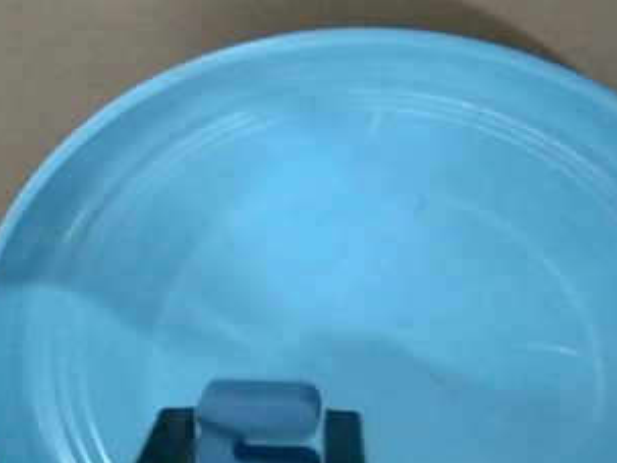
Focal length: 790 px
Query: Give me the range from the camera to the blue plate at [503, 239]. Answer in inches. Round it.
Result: 7
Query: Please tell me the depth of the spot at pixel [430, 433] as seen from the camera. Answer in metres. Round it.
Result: 0.21
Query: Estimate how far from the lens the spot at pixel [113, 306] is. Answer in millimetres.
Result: 204
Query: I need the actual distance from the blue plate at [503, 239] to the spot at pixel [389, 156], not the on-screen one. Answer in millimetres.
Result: 34
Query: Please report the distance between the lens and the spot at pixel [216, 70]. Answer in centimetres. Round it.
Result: 16
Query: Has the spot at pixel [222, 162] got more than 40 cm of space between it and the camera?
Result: Nope.
